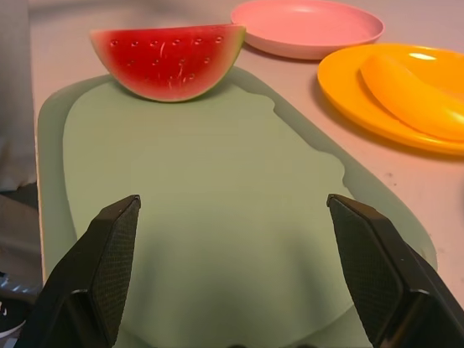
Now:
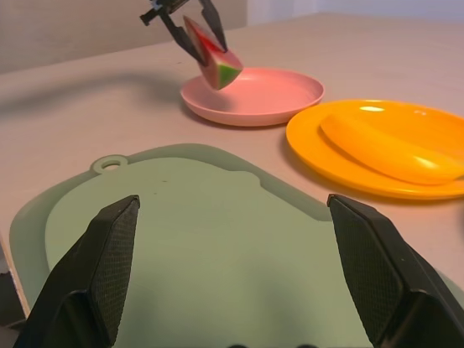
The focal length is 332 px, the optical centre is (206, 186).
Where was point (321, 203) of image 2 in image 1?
[329, 139]
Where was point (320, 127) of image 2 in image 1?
[358, 67]
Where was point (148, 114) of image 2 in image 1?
hidden
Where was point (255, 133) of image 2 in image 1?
[292, 65]
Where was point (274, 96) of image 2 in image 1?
[328, 31]
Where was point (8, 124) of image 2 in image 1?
[65, 26]
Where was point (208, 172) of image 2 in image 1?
[229, 93]
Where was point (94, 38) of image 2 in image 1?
out of view
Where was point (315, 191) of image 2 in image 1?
[329, 128]
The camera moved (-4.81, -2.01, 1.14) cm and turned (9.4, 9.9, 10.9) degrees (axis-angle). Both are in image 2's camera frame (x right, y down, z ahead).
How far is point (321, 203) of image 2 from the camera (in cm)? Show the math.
In image 1: (329, 139)
Lens distortion: small
With the camera's turn undone = (329, 139) rotated by (-9.4, -9.9, -10.9) degrees = (261, 179)
Parallax in x = 261 - 321 = -60 px
Pixels from centre = 261 - 206 = 55 px
Depth = (focal length * move right - pixels from centre * move ahead) / parallax = (332 * (-4.81) - 55 * 1.14) / (-60) = (-1596.92 - 62.7) / (-60) = -1659.62 / (-60) = 27.7 cm
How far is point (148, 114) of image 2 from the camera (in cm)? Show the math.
In image 1: hidden, so can't triangulate
Depth by eye ~ 43.9 cm
